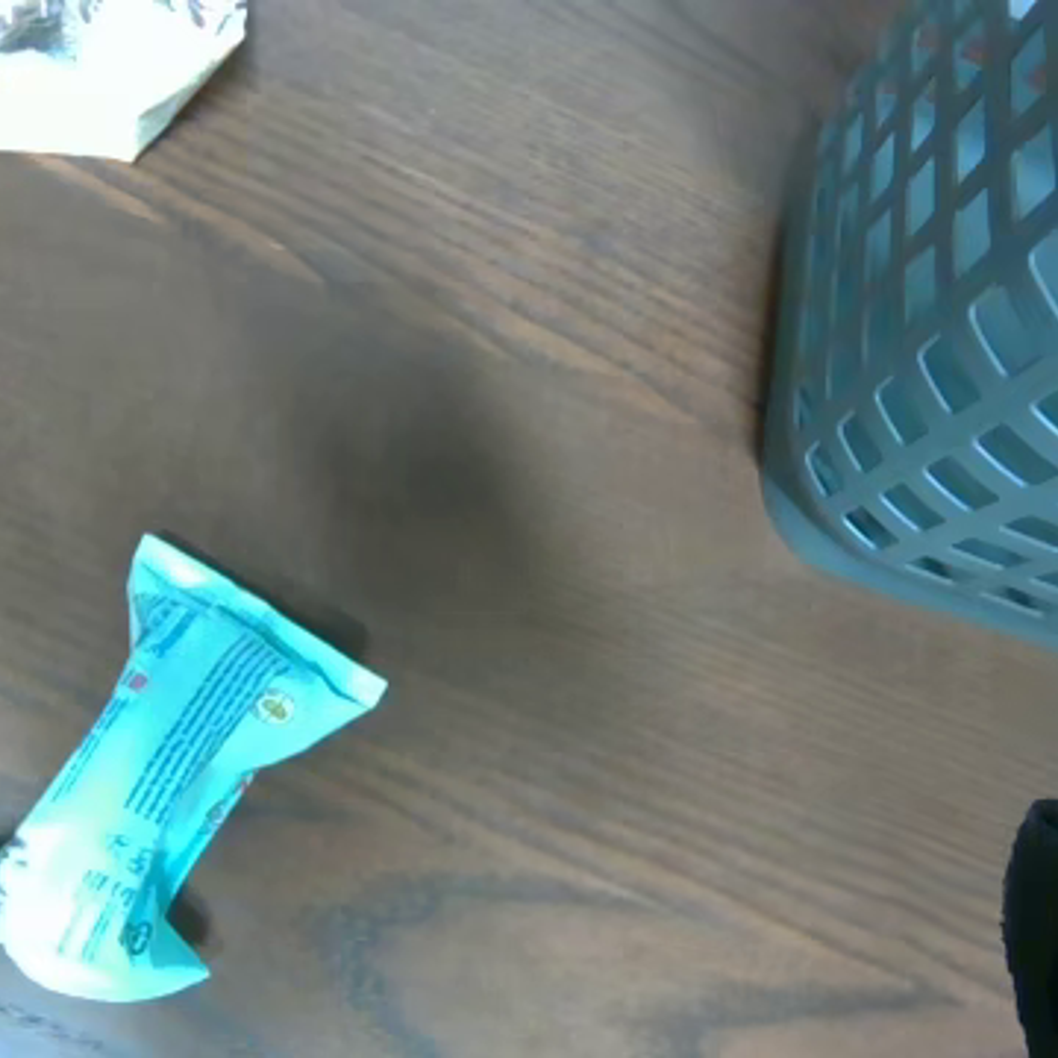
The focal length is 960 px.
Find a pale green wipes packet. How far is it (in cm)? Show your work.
Location: (236, 689)
Edges: (36, 980), (269, 606)
Size in the image = sqrt((269 - 36)**2 + (980 - 606)**2) = 441 px
Real size ~ 11.3 cm
Depth = focal length * real size / size in the image = 960 * 11.3 / 441 = 24.6 cm
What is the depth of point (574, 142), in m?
0.419
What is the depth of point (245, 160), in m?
0.373
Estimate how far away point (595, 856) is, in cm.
30.7
